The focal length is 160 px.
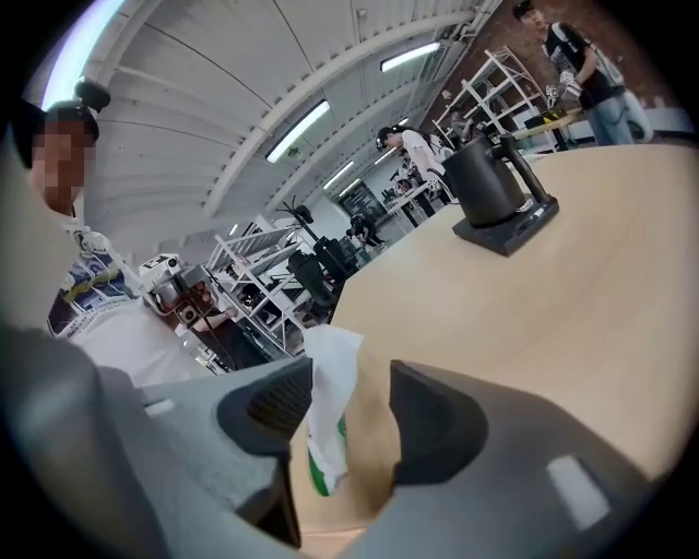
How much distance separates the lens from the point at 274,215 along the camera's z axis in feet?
13.72

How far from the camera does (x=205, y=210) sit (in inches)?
80.22

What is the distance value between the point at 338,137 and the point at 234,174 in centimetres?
243.5

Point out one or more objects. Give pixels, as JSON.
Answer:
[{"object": "tissue", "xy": [329, 383]}]

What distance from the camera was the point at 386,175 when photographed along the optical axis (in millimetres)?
4450

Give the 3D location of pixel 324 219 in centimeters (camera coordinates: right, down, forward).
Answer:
(-83.1, -188.0, 506.6)

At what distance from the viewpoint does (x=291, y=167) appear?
10.232ft

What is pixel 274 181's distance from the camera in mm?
3159

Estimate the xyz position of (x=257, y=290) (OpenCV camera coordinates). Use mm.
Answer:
(-1357, 177, 2201)

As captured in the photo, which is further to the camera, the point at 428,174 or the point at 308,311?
the point at 308,311

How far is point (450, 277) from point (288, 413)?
31.7cm

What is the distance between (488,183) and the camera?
0.701ft

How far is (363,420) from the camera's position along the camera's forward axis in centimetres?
17.3

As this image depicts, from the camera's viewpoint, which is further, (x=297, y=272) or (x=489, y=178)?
(x=297, y=272)

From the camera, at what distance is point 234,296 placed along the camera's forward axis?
197.8 centimetres

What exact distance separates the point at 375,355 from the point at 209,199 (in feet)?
10.30

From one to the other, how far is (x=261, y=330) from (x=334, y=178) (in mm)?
4497

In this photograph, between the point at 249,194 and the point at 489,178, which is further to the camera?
the point at 249,194
